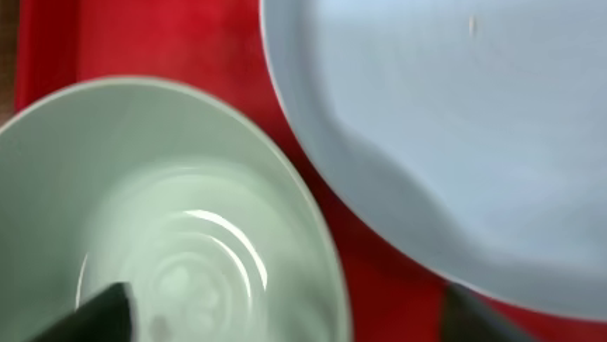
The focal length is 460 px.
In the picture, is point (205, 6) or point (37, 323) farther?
point (205, 6)

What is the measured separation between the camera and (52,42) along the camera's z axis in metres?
0.165

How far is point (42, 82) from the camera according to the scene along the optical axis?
6.35 inches

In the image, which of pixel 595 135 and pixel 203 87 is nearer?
pixel 595 135

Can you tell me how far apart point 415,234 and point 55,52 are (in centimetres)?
14.4

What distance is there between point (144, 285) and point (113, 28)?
9.8cm

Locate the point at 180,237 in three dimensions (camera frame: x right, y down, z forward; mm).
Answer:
(-38, 21, 143)

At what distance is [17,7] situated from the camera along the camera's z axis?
0.587 feet

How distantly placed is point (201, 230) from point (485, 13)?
0.116 m

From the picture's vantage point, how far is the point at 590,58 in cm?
14.3

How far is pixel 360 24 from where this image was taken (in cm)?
15.3

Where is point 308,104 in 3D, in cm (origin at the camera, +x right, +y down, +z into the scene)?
(0.1, -2.1, 14.3)

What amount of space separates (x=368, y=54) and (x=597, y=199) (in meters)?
0.082

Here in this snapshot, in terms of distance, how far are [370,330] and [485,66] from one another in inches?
3.60

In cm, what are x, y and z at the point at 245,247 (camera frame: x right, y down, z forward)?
(-1.8, 2.3, 13.8)

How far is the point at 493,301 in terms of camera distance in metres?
0.139

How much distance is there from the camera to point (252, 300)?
138 millimetres

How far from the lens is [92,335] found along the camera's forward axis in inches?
3.02

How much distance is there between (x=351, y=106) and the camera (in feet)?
0.494

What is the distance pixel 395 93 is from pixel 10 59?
0.151 meters

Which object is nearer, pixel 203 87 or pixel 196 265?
pixel 196 265
